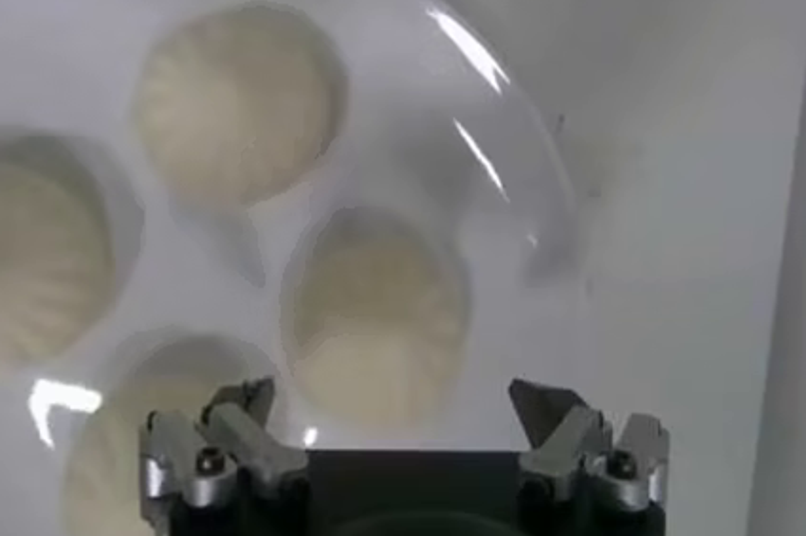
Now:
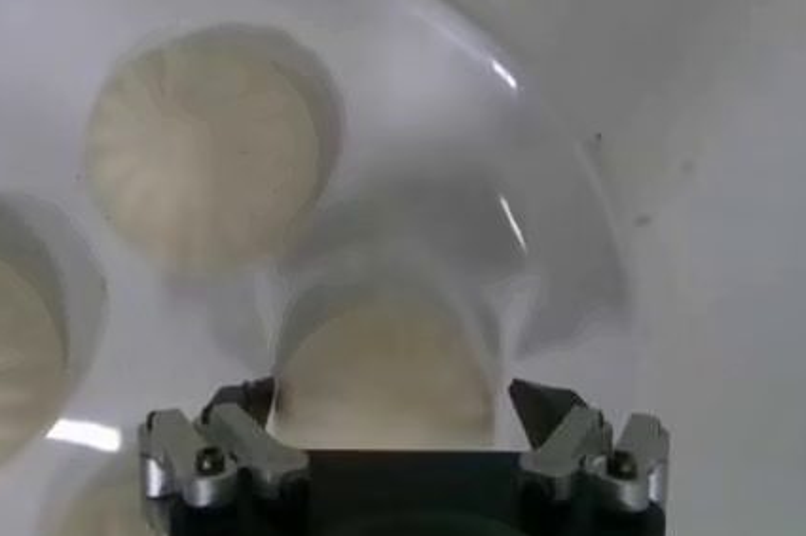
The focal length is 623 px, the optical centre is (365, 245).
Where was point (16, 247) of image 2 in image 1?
[72, 177]
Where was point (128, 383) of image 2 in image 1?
[159, 296]
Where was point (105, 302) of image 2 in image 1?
[143, 227]
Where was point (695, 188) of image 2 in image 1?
[639, 163]
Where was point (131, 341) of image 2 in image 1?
[164, 261]
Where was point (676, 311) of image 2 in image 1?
[617, 265]
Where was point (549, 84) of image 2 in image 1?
[521, 68]
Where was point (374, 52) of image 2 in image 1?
[376, 32]
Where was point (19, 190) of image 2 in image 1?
[77, 130]
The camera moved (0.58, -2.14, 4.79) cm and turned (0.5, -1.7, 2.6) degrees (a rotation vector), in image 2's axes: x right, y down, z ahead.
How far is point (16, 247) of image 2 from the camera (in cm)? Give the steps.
Same point in image 1: (72, 177)
Lens distortion: small
Without the rotation = (72, 177) rotated by (-0.5, 1.7, -2.6) degrees = (92, 196)
Parallax in x = 92 - 16 = 76 px
Pixels from centre = 92 - 365 = -273 px
Depth = (focal length × move right - pixels from centre × move ahead) / parallax = (623 × 0.58 - (-273) × 4.79) / 76 = (361.34 - (-1307.67)) / 76 = 1669.01 / 76 = 22.0 cm
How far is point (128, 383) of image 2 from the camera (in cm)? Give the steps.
Same point in image 1: (159, 296)
Lens distortion: small
Without the rotation = (159, 296) rotated by (-0.5, 1.7, -2.6) degrees = (182, 310)
Parallax in y = 310 - 383 = -73 px
Pixels from centre = 310 - 245 = 65 px
Depth = (focal length × move down - pixels from centre × move ahead) / parallax = (623 × (-2.14) - 65 × 4.79) / (-73) = (-1333.22 - 311.35) / (-73) = -1644.57 / (-73) = 22.5 cm
